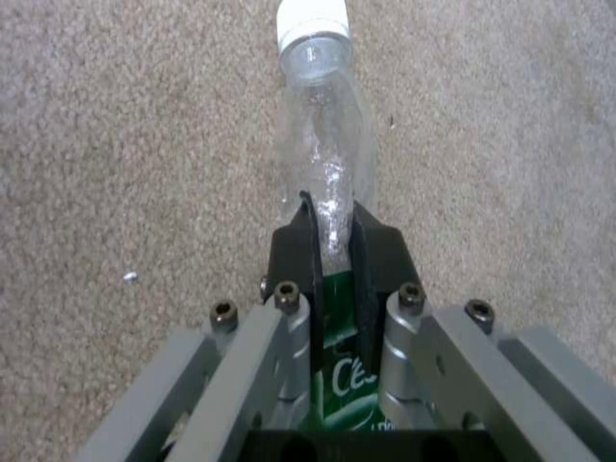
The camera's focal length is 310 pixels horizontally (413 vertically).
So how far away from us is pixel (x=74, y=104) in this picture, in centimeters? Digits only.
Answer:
12.4
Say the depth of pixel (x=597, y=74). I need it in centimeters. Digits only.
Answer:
28.8
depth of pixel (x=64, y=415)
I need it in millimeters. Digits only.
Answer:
110
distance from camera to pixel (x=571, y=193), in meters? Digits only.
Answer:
0.250
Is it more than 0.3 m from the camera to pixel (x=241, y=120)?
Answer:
no
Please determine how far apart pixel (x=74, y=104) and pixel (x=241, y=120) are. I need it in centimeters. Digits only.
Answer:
6.7
